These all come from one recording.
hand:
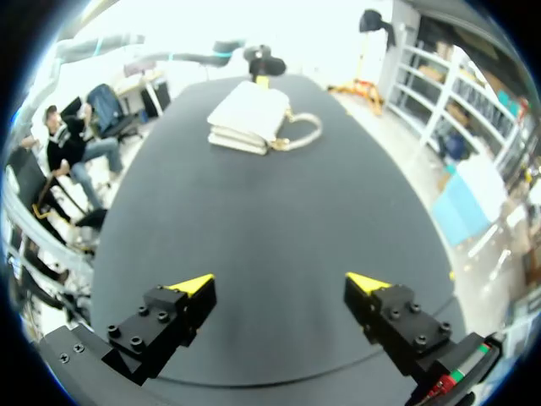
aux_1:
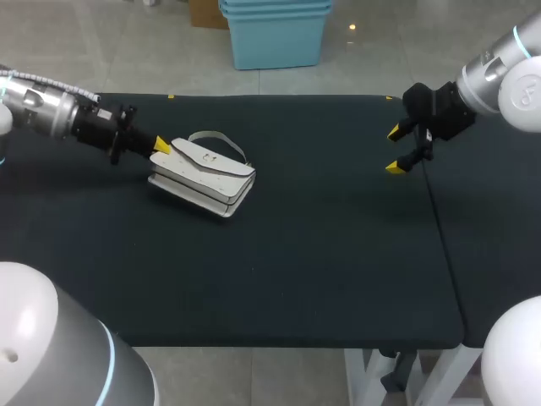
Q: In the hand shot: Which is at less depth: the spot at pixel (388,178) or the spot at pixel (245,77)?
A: the spot at pixel (388,178)
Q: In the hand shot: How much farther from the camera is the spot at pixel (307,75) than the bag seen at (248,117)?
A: about 192.9 centimetres
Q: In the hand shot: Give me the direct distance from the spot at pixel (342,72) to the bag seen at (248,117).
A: about 308.4 centimetres
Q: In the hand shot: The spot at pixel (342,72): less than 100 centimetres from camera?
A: no
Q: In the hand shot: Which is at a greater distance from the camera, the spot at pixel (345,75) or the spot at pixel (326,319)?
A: the spot at pixel (345,75)
